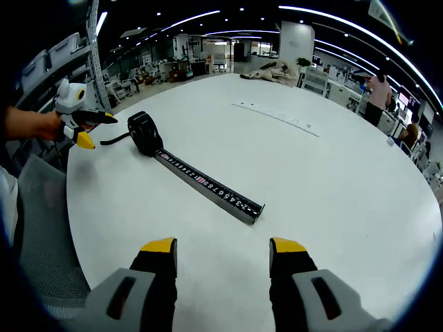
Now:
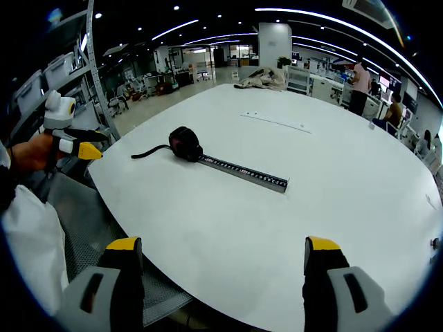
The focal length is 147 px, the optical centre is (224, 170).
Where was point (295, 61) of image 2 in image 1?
[315, 65]
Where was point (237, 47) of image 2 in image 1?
[259, 44]
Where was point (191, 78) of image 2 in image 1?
[207, 68]
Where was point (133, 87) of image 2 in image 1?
[147, 71]
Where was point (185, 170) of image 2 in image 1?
[137, 164]
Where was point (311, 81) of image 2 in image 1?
[328, 87]
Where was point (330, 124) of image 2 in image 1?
[345, 131]
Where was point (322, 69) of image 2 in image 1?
[341, 77]
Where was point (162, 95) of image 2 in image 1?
[175, 82]
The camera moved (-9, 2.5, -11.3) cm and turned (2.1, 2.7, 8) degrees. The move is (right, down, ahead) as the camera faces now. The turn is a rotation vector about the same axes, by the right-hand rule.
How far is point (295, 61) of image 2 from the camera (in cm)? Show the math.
In image 1: (315, 65)
Lens distortion: too large to triangulate
Estimated depth ≈ 385.7 cm
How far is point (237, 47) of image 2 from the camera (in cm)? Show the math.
In image 1: (259, 44)
Lens distortion: too large to triangulate
Estimated depth ≈ 451.8 cm
